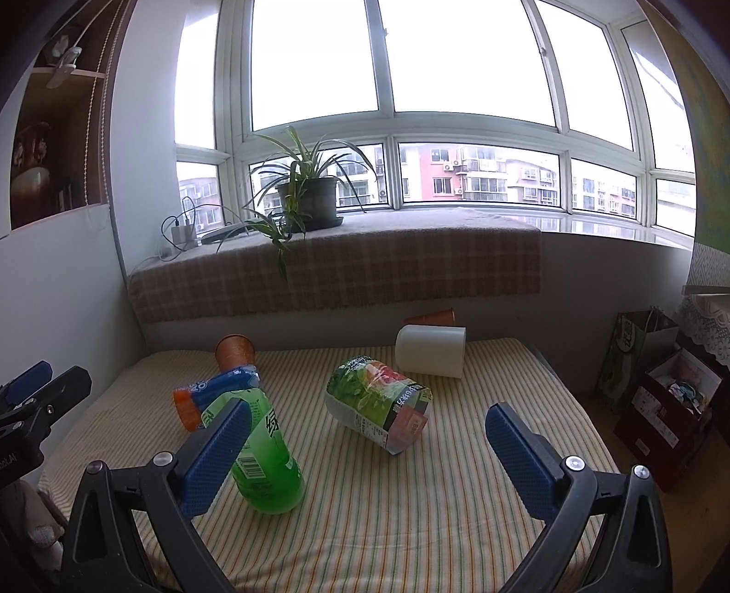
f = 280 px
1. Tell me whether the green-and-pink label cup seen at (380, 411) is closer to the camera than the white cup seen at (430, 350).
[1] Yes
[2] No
1
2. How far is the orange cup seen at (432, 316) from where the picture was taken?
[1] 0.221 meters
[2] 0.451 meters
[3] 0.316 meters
2
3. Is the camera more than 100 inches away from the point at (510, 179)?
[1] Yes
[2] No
2
